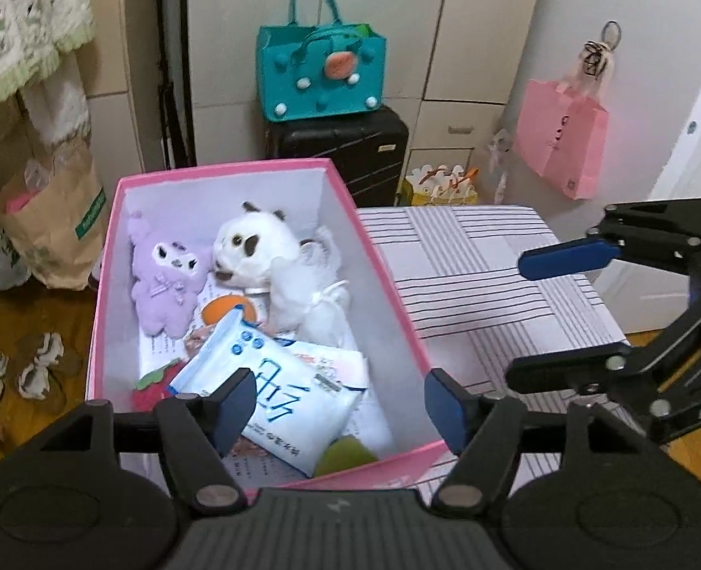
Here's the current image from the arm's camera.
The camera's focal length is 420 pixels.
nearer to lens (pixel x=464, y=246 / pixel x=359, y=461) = pixel x=359, y=461
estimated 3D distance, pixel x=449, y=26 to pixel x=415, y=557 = 1.23m
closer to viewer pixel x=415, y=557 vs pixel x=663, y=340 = pixel x=415, y=557
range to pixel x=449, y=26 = 0.98m
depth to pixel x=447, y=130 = 1.26m
